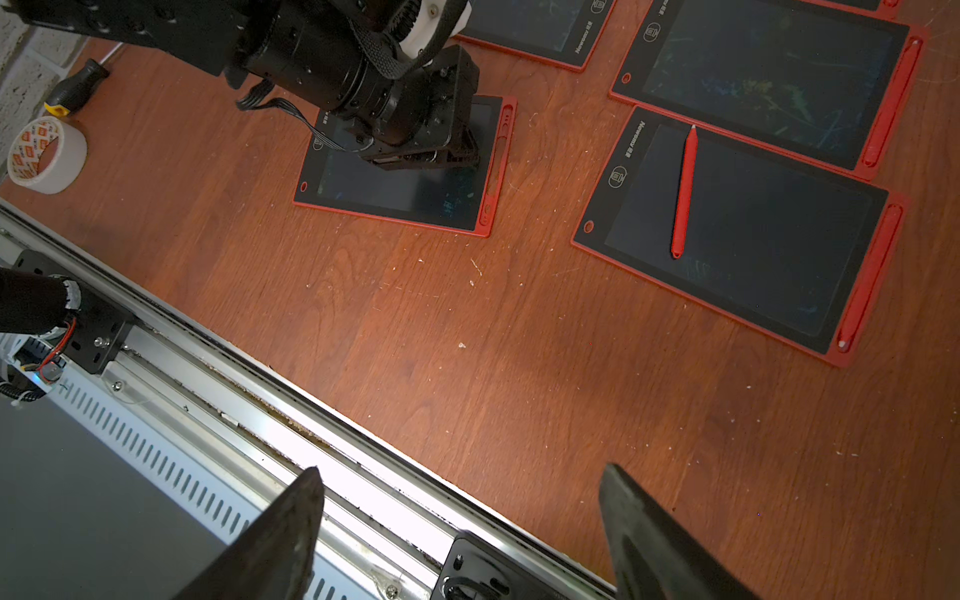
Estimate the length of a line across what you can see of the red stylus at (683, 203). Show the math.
Real size ≈ 11.8 cm
Endpoints: (676, 258), (694, 125)
Apparent size = sqrt((694 - 676)^2 + (258 - 125)^2) = 134 px
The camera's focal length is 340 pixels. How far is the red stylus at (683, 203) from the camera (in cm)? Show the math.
Distance = focal length * real size / apparent size = 340 * 11.8 / 134 = 29.9 cm
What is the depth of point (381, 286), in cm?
32.7
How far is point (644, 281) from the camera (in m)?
0.290
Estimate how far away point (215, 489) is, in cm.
31.9
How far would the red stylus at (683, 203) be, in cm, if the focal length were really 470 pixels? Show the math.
Distance = focal length * real size / apparent size = 470 * 11.8 / 134 = 41.4 cm
